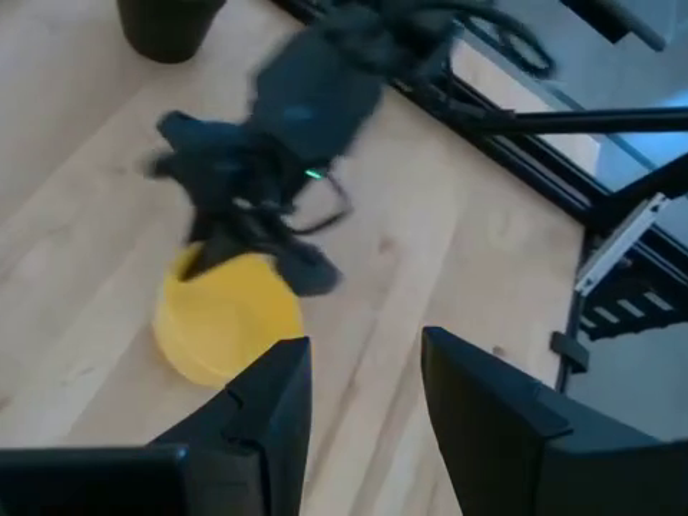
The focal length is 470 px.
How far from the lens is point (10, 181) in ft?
1.240

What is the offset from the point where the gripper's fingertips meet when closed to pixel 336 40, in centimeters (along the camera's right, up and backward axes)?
(-0.8, 12.9, -12.3)

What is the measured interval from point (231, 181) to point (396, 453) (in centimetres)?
30.6

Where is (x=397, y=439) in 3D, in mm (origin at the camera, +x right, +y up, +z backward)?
(51, -173, -443)

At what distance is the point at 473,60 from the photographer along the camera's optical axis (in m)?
0.699

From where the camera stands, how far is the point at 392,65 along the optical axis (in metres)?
0.269

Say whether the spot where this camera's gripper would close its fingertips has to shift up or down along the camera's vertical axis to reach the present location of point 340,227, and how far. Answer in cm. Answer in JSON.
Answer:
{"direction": "up", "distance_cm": 5.3}

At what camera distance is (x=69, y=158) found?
406 millimetres

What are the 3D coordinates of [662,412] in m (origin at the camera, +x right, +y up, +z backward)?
(1.107, -0.537, -1.655)

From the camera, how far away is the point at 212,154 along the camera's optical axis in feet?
0.886

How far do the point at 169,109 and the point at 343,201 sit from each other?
205mm

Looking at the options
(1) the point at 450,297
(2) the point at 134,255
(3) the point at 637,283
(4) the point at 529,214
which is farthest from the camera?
(3) the point at 637,283

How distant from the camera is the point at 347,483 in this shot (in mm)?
408

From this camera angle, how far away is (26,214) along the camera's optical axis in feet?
1.226

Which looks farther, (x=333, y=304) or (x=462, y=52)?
(x=462, y=52)

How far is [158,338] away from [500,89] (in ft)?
1.962

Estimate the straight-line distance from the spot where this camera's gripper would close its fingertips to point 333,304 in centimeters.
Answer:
35.8

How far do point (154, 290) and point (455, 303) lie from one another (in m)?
0.322

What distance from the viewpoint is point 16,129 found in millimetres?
395

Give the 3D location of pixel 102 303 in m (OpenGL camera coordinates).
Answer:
(-0.202, -0.038, -0.375)

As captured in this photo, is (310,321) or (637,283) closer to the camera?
(310,321)

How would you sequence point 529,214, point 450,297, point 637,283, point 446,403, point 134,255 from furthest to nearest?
point 637,283 → point 529,214 → point 450,297 → point 134,255 → point 446,403

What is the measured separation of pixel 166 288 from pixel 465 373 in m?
0.312

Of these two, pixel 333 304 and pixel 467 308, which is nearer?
pixel 333 304

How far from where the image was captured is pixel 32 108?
16.03 inches

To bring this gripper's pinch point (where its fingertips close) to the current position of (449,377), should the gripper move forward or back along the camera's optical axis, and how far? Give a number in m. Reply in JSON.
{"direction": "back", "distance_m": 0.022}

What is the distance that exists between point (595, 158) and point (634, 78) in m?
2.278
